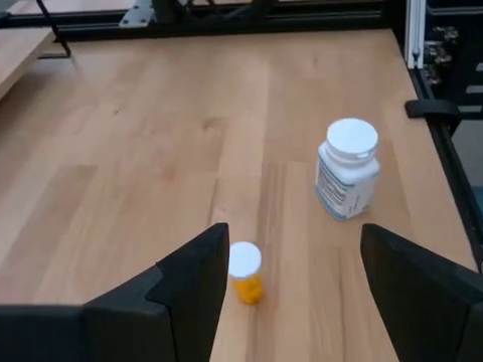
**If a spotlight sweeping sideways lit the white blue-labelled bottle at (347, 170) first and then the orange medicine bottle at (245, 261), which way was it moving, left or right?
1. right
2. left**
2

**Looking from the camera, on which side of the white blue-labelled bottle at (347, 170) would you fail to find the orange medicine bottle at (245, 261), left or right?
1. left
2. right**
2

